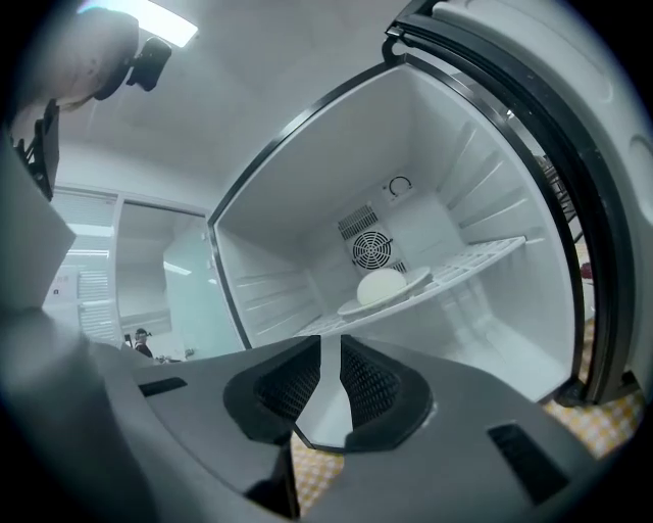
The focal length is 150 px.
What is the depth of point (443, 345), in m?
0.25
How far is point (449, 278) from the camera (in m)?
0.14
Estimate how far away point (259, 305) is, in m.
0.24
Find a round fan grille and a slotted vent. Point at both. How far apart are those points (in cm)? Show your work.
Round fan grille: pixel (372, 249), depth ≈ 31.7 cm
Slotted vent: pixel (363, 217), depth ≈ 33.3 cm
Gap across the image ≈ 7.6 cm
Depth gap = 33.3 - 31.7 = 1.6 cm
Straight-line distance = √(gap across the image² + depth gap²) = √(7.6² + 1.6²) = 7.8 cm
